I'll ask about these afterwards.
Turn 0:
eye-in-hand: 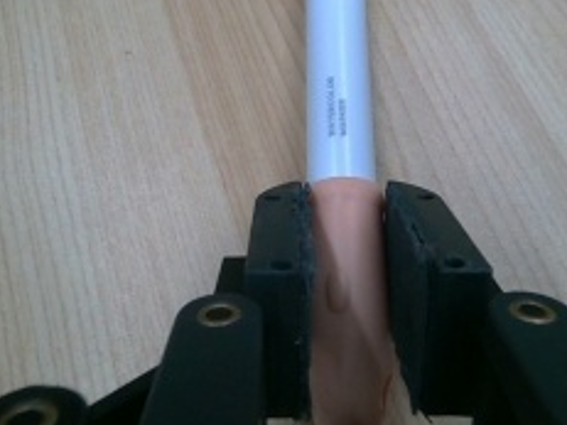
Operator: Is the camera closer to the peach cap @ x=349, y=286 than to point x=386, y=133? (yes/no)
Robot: yes
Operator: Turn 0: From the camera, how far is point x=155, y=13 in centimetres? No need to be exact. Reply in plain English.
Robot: Along the camera's viewing axis, point x=155, y=13 is 14 cm out.
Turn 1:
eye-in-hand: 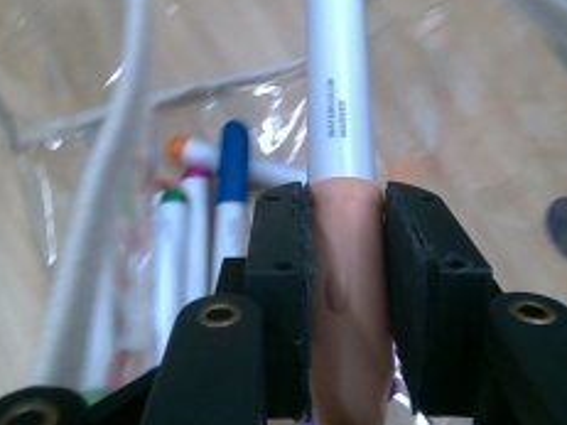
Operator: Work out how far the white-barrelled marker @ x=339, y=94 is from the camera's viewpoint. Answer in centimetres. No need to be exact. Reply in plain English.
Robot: Along the camera's viewing axis, the white-barrelled marker @ x=339, y=94 is 11 cm out.
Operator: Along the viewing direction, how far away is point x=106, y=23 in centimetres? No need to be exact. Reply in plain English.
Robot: Point x=106, y=23 sits 33 cm from the camera.
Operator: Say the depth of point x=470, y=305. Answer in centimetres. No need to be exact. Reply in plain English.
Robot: The camera sees point x=470, y=305 at a depth of 7 cm.
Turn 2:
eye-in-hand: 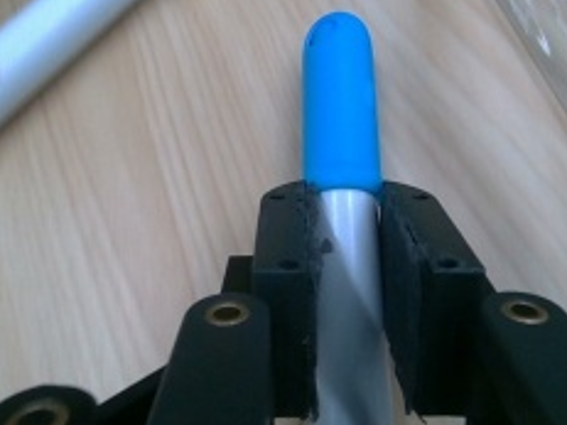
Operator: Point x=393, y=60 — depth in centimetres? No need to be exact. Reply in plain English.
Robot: The range from the camera to point x=393, y=60 is 13 cm.
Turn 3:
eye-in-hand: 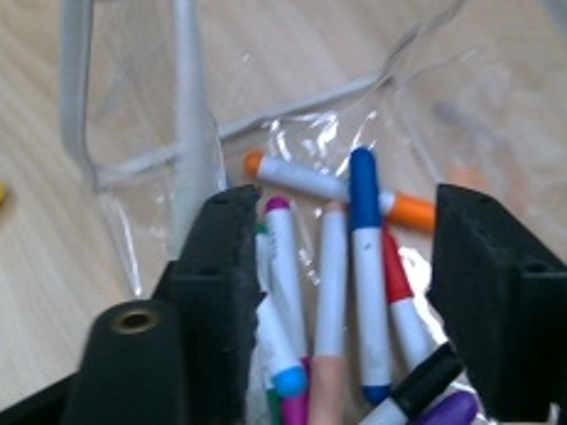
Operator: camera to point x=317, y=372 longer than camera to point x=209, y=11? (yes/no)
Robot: no
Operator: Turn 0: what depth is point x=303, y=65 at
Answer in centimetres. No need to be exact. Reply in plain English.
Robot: Along the camera's viewing axis, point x=303, y=65 is 13 cm out.
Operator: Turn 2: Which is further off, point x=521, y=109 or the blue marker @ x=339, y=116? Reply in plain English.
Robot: When point x=521, y=109 and the blue marker @ x=339, y=116 are compared by camera distance, the farther is point x=521, y=109.
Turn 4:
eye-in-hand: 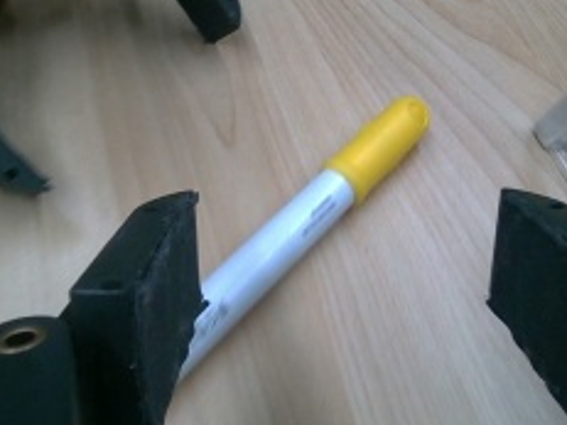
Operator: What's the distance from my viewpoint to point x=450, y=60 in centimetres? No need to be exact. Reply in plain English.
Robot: Along the camera's viewing axis, point x=450, y=60 is 22 cm out.
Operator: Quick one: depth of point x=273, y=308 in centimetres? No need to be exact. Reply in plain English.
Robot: In this image, the depth of point x=273, y=308 is roughly 16 cm.
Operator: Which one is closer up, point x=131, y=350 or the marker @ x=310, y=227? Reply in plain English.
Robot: In this photo, of point x=131, y=350 and the marker @ x=310, y=227, the one closer to the camera is point x=131, y=350.
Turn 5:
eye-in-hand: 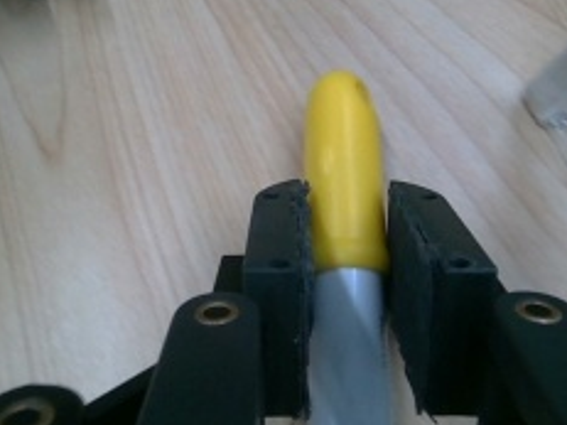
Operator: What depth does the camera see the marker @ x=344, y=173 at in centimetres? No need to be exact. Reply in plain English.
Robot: Looking through the camera, the marker @ x=344, y=173 is about 9 cm away.
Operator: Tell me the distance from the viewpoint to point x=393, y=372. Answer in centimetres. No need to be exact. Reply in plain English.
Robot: The range from the camera to point x=393, y=372 is 9 cm.
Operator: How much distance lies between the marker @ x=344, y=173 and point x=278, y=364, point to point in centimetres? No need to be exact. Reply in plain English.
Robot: From the marker @ x=344, y=173 to point x=278, y=364 it is 4 cm.
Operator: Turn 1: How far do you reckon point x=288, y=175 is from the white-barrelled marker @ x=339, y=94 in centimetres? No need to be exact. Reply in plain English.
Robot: Straight-line distance, point x=288, y=175 to the white-barrelled marker @ x=339, y=94: 19 cm.
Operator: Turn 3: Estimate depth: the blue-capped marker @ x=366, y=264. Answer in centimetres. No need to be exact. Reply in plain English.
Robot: The distance between the lens and the blue-capped marker @ x=366, y=264 is 28 cm.
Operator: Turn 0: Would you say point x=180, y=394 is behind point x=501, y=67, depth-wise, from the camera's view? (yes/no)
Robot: no
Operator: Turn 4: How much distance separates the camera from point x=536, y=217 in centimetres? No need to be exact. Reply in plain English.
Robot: The camera's distance to point x=536, y=217 comes out to 9 cm.
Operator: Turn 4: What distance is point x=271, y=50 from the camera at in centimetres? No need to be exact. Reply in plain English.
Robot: The estimated depth of point x=271, y=50 from the camera is 22 cm.
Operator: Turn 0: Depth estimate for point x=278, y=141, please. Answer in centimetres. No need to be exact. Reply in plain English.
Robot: Seen from the camera, point x=278, y=141 lies at a depth of 13 cm.
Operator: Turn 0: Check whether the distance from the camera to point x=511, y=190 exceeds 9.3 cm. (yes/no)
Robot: yes
